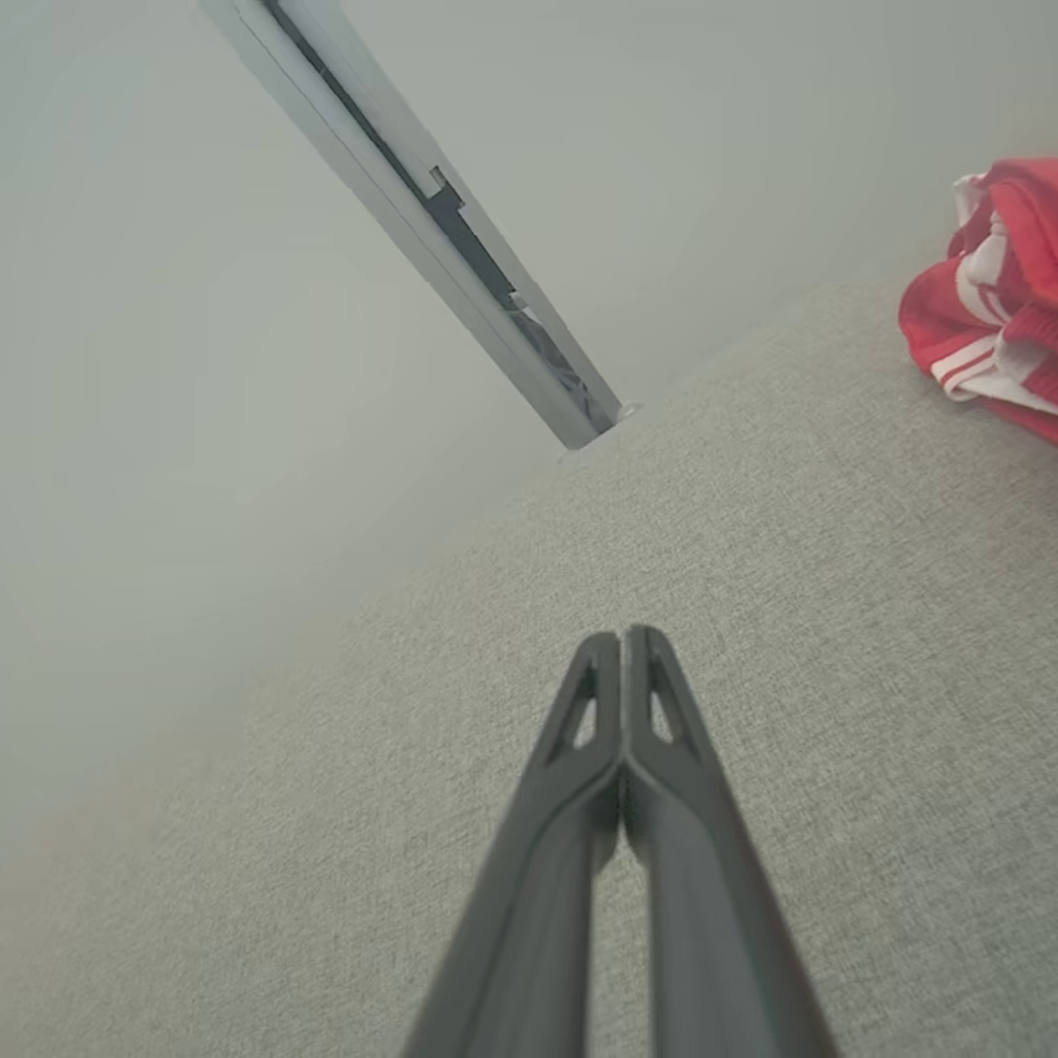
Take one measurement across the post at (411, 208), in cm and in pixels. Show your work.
Physical size ~ 7.5 cm
Edges: (384, 230), (459, 173)
Size in pixels = sqrt((459 - 384)**2 + (230 - 173)**2) = 94 px
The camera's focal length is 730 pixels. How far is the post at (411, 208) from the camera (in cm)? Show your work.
Distance = focal length * physical size / size in pixels = 730 * 7.5 / 94 = 58.2 cm
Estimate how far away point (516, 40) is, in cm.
52.3
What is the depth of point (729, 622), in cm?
23.9
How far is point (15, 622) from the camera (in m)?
0.73
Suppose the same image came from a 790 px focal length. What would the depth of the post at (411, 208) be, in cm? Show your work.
Distance = focal length * physical size / size in pixels = 790 * 7.5 / 94 = 63.0 cm
